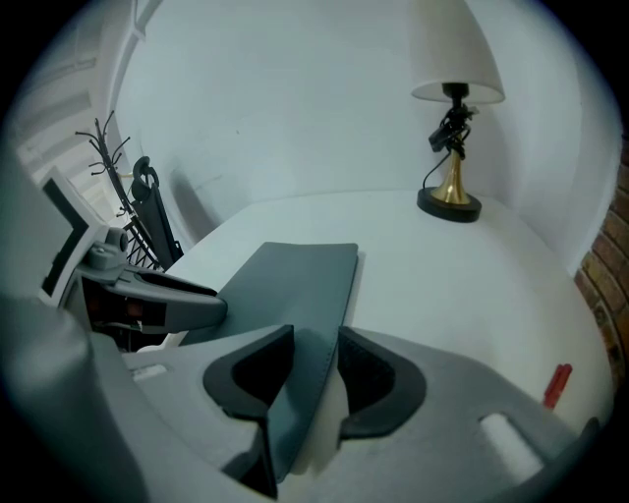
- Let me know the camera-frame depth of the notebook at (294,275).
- 15.6 centimeters.
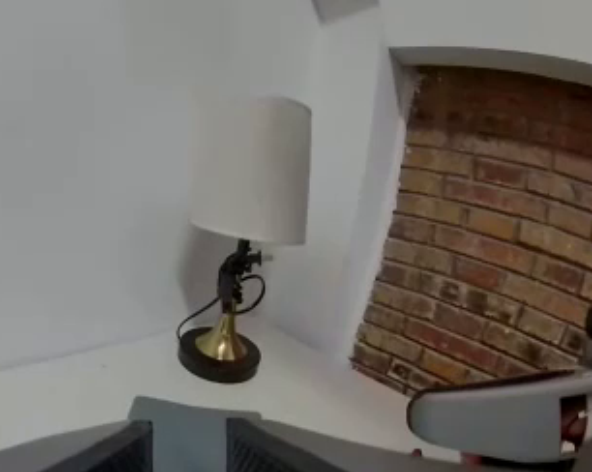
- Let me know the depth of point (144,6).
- 31.4 centimeters.
